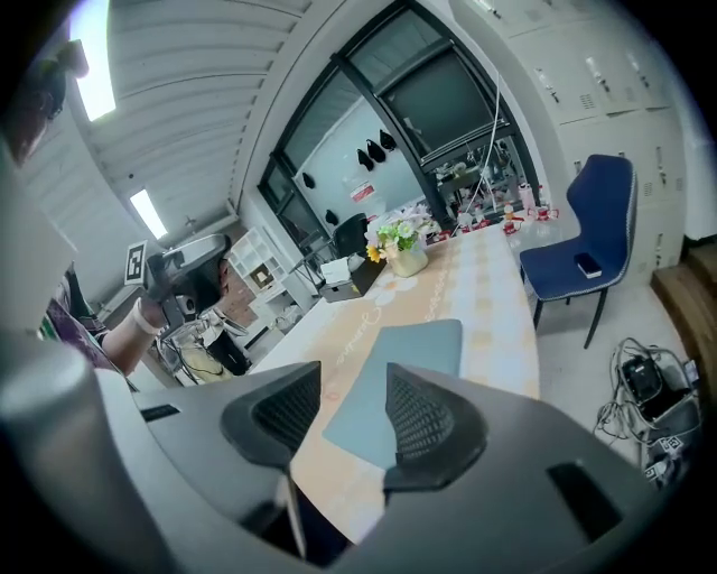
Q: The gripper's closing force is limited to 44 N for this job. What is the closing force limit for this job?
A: 44 N
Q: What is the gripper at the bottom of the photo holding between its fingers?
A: The gripper isn't holding anything; its fingers are open.
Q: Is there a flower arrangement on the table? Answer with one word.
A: Yes
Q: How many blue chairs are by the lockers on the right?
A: There is one blue chair by the lockers.
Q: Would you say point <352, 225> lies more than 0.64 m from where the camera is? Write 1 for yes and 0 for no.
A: 1
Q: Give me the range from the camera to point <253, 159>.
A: It's 2.102 m away.
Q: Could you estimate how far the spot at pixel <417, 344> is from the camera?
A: Its depth is about 0.258 m.
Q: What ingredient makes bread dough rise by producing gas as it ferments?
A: Yeast
